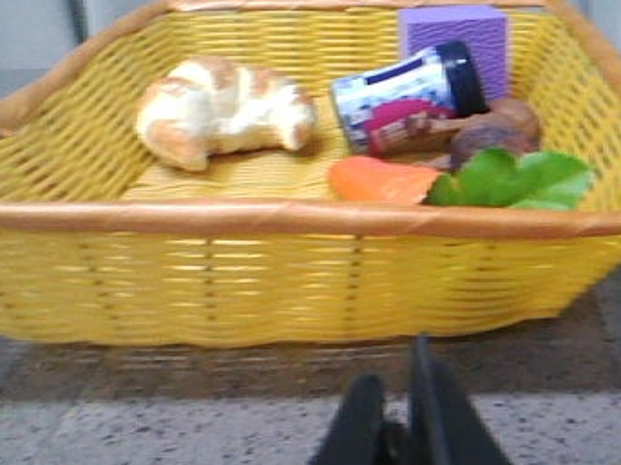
Distance between the croissant at pixel x=225, y=111 and the purple block at pixel x=489, y=38 please
Reply in plain English.
=> They're about 6.2 inches apart.
Distance between the black-capped tube at pixel x=406, y=94 and the yellow basket at pixel x=268, y=259 please
Reply in plain English.
=> They're about 8.5 inches apart.
How far is the croissant from where the picture was taken? Reply in plain English.
=> The depth is 19.4 inches.
How wide is the croissant, for grasping purposes? Reply in plain English.
=> Maybe 2.1 inches.
Which is the more distant of the purple block and the yellow basket? Reply in plain English.
=> I think the purple block.
